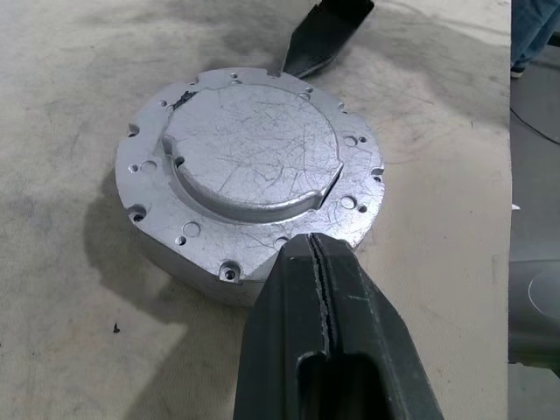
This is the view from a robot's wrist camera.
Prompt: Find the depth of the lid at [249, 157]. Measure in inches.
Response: The lid at [249, 157] sits about 4.4 inches away.

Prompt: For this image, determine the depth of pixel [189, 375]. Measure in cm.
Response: 10.9 centimetres, roughly.

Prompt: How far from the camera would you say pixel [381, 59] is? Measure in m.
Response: It's roughly 0.215 metres from the lens.

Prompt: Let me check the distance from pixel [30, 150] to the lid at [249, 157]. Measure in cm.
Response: Approximately 10.9 centimetres.

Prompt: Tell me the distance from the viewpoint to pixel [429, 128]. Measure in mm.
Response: Maybe 183 millimetres.

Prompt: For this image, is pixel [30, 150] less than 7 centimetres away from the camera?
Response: no

